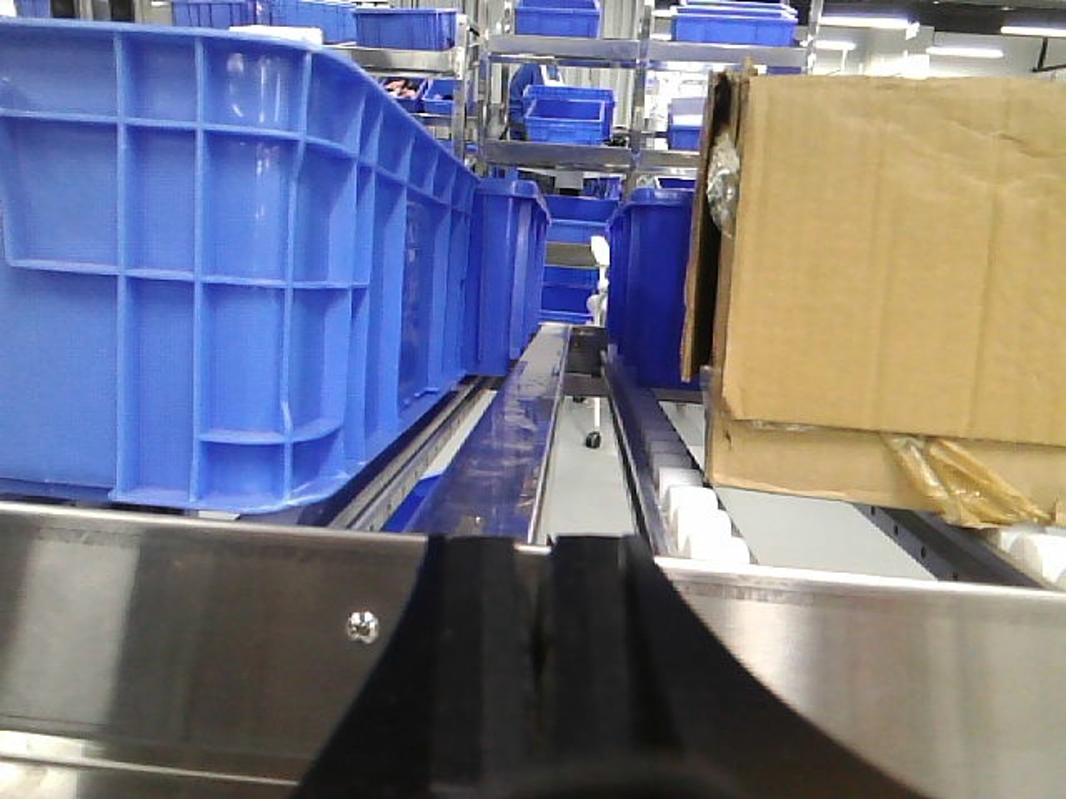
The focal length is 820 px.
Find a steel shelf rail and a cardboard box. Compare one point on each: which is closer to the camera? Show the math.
Steel shelf rail: at (202, 625), depth ≈ 23.2 cm
Cardboard box: at (891, 268), depth ≈ 36.8 cm
Depths: 23.2 < 36.8
Closer: steel shelf rail
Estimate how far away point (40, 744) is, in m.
0.249
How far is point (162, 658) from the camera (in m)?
0.234
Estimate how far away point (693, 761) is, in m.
0.066
